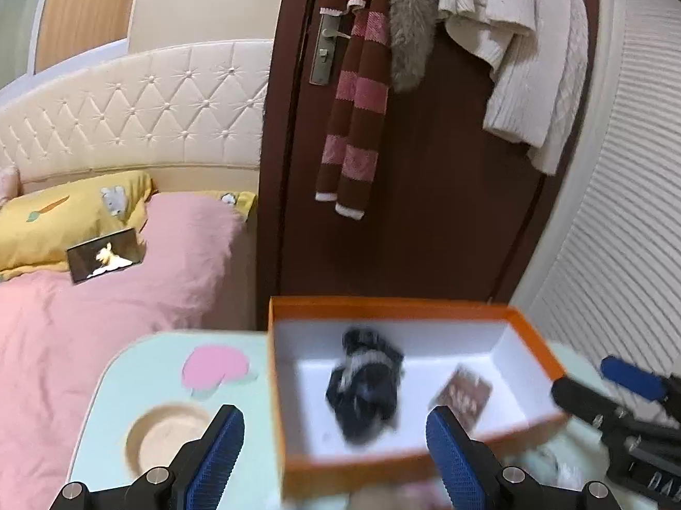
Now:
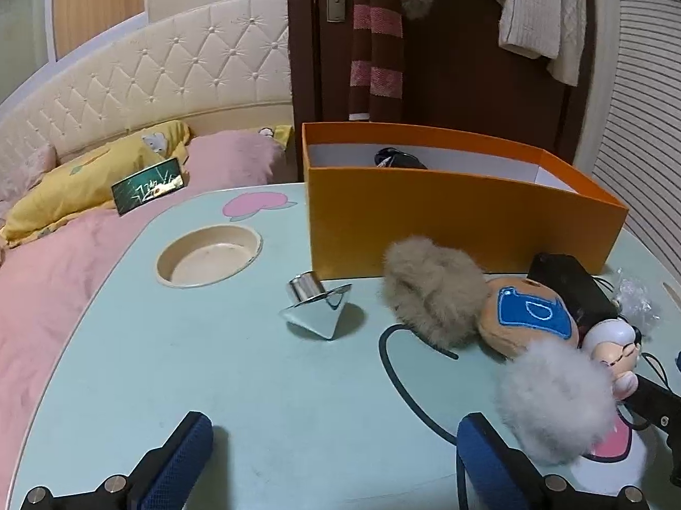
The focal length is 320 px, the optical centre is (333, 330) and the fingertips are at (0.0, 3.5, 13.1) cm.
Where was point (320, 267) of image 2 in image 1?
[287, 499]
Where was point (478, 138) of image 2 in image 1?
[448, 309]
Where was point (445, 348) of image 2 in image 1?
out of view
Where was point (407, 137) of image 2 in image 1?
[375, 312]
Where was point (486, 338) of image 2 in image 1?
out of view
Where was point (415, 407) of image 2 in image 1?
out of view
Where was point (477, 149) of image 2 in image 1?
[441, 317]
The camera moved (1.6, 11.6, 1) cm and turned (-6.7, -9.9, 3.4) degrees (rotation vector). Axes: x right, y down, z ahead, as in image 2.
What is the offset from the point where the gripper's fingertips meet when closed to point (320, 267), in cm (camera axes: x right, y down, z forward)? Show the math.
Same point in image 1: (287, 499)
Lens distortion: too large to triangulate
Depth ≈ 17.2 cm
Right of the camera = (x - centre x) * depth / focal length = (320 - 333) * 17.2 / 320 = -0.7 cm
Down from the camera = (y - centre y) * depth / focal length = (267 - 330) * 17.2 / 320 = -3.4 cm
Offset = (right, down, depth) - fingertips = (-0.7, -3.4, 17.2) - (0.0, 3.5, 13.1) = (-0.7, -6.9, 4.1) cm
Between the fingers? no
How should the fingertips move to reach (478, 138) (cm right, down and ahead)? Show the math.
Same point in image 1: (448, 309)
Lens distortion: too large to triangulate
Depth ≈ 22.9 cm
Right of the camera ≈ 13.1 cm
Down from the camera ≈ -17.4 cm
Offset = (right, down, depth) - fingertips = (13.1, -17.4, 22.9) - (0.0, 3.5, 13.1) = (13.1, -20.9, 9.8) cm
Between the fingers? no
